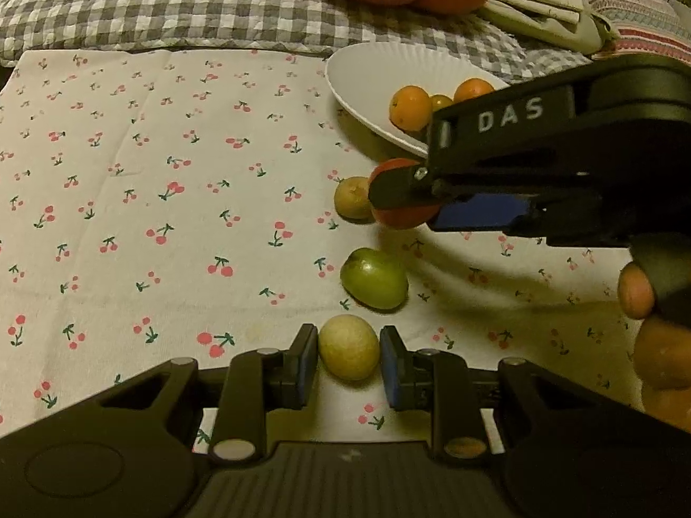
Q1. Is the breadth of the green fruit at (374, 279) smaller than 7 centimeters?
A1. yes

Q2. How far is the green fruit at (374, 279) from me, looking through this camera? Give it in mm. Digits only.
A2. 191

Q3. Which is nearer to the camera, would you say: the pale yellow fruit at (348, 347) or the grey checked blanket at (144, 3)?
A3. pale yellow fruit

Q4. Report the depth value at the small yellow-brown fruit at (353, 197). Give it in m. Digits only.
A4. 0.230

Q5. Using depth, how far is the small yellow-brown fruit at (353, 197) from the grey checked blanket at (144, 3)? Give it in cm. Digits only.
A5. 33.4

